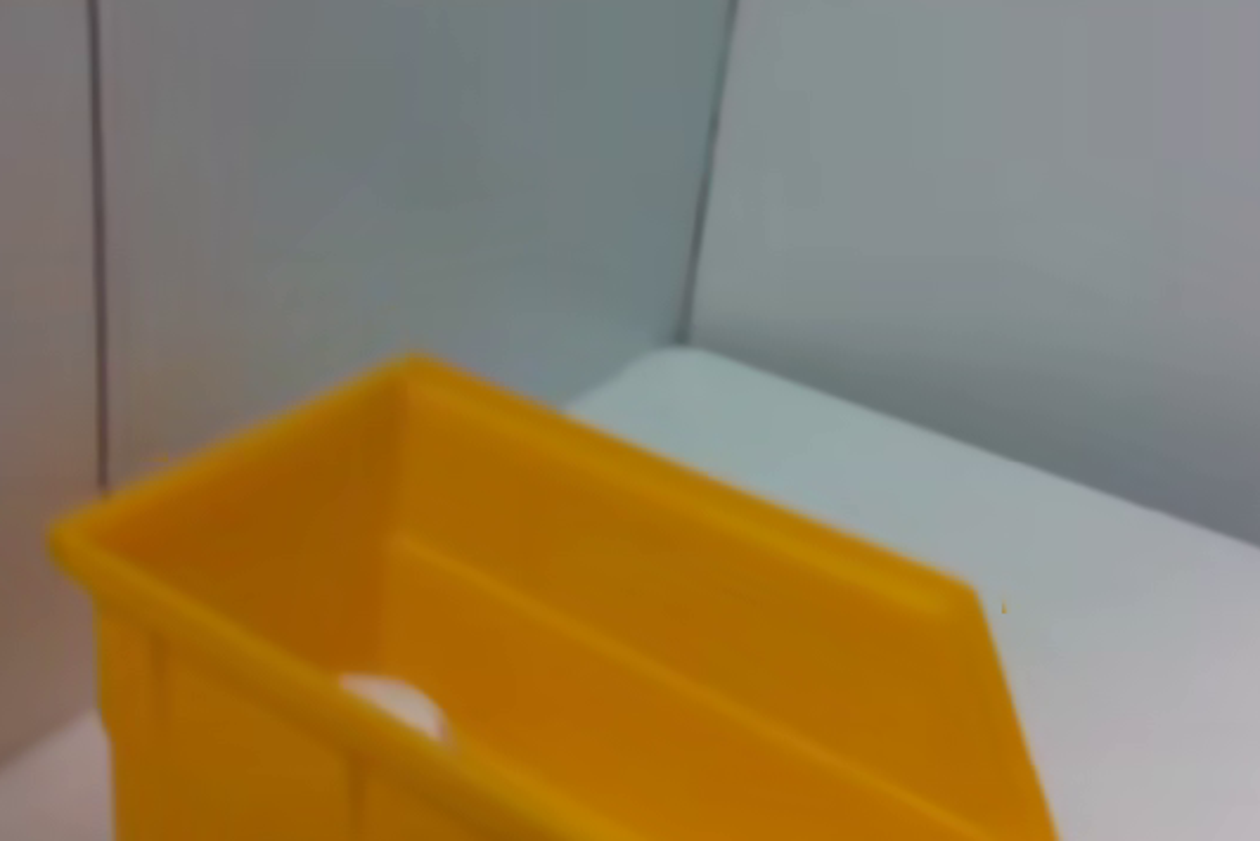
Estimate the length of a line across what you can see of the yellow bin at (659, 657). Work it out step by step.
Physical span ≈ 21.4 cm
Edges: (95, 599), (974, 599)
Span in the image = 974 − 95 = 879 px
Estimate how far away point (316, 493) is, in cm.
41.7
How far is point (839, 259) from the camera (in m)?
0.764
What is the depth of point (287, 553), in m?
0.412
